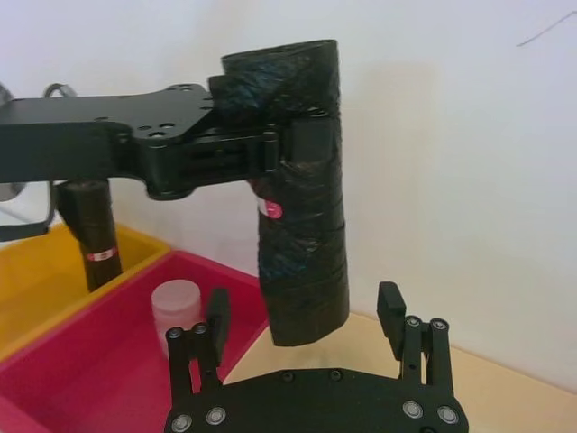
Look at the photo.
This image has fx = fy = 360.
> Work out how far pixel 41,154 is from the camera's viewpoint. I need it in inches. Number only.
6
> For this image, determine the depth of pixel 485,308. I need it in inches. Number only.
13
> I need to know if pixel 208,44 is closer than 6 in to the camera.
No
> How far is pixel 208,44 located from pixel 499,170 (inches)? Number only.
11
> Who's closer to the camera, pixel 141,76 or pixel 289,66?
pixel 289,66
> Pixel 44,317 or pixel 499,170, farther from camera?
pixel 44,317
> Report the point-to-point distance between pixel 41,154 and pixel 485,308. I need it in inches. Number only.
14
